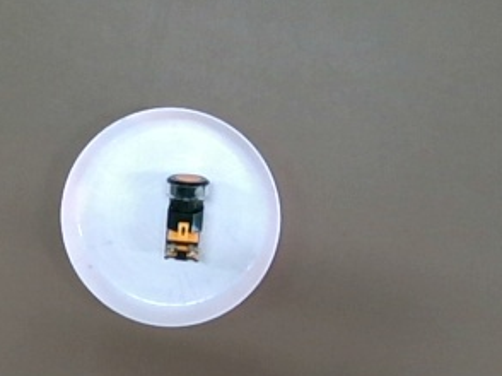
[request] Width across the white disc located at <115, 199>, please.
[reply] I'd estimate 18.4cm.
